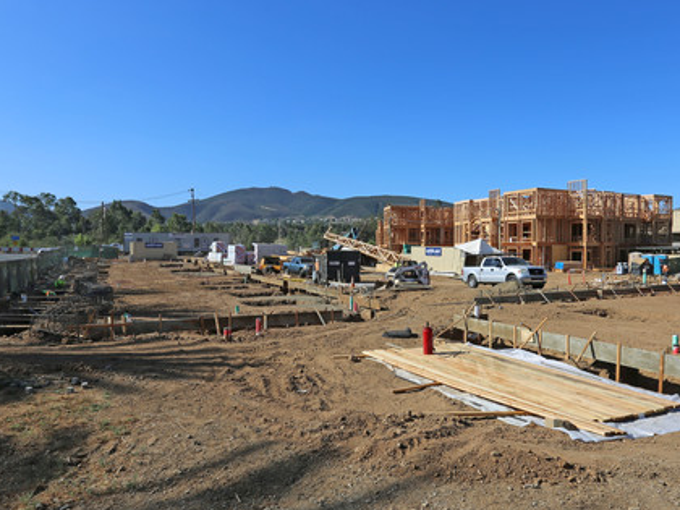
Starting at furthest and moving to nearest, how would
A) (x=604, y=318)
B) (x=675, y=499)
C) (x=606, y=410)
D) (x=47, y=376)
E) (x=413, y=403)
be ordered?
1. (x=604, y=318)
2. (x=47, y=376)
3. (x=413, y=403)
4. (x=606, y=410)
5. (x=675, y=499)

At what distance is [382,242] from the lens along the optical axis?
65.9m

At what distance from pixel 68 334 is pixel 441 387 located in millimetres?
11758

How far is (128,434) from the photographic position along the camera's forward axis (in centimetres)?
748

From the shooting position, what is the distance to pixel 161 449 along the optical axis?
687cm

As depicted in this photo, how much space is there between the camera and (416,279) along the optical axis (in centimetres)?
3255

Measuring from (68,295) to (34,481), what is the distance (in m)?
23.8

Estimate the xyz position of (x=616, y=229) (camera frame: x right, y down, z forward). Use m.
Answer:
(26.90, -2.48, 50.59)

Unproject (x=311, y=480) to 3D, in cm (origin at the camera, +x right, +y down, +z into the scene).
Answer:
(-29, 243, 574)

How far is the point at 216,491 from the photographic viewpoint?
18.2ft

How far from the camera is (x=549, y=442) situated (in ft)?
22.2

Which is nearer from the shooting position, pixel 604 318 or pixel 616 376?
pixel 616 376

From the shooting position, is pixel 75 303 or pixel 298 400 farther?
pixel 75 303

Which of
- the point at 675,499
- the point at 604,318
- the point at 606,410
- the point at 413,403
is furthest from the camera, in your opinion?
the point at 604,318

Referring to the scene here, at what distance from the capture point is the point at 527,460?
5804 mm

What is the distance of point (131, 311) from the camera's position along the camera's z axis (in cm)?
2369

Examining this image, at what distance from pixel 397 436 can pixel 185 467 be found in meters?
2.58

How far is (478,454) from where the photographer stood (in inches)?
240

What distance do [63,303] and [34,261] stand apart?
13132 mm

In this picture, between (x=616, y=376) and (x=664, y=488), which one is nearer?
(x=664, y=488)

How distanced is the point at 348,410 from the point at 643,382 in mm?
8245

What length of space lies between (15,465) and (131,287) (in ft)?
103

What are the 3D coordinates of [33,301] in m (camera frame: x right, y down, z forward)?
(-13.84, 2.18, 25.42)
